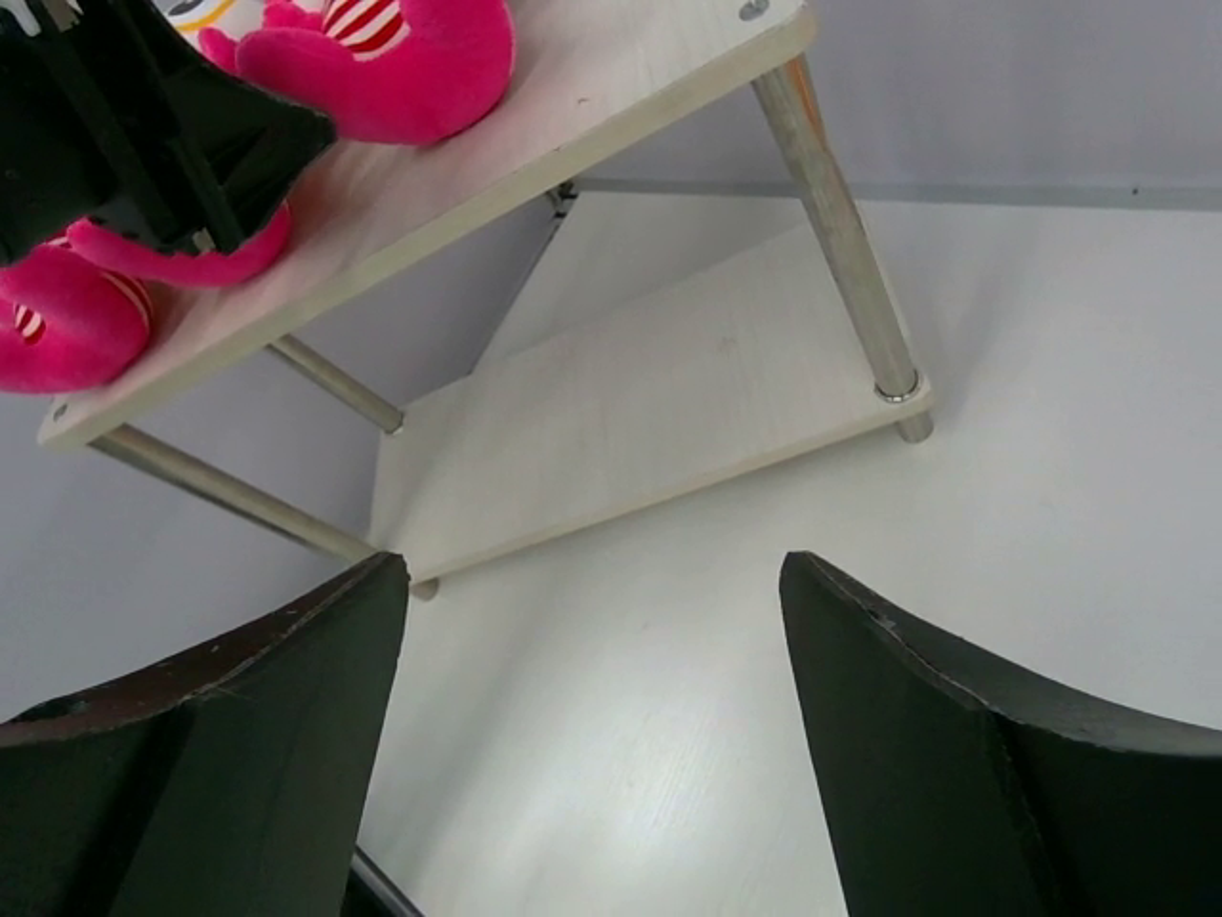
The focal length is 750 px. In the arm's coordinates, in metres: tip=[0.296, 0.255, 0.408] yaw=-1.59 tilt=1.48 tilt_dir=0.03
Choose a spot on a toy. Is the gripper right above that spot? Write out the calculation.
Toy: at (83, 319)
Going straight down, the gripper lands at: (916, 827)
Gap right in the image ≈ -0.318 m
Gap up in the image ≈ 0.221 m
Image right, in the arm's axes = (cos(yaw), sin(yaw)) = (cos(-1.59), sin(-1.59)) = (-0.019, -1.000)
Image up, in the arm's axes = (-sin(yaw), cos(yaw)) = (1.000, -0.019)
Move = gap right × image right + gap up × image up = -0.318 × (-0.019, -1.000) + 0.221 × (1.000, -0.019) = (0.227, 0.314) m
Target = tip + move = (0.296, 0.255) + (0.227, 0.314) = (0.523, 0.569) m
Length of the move = √(0.227² + 0.314²) = 0.387 m
Lined up (within 0.02 m)? 0.387 ≥ 0.02, so no
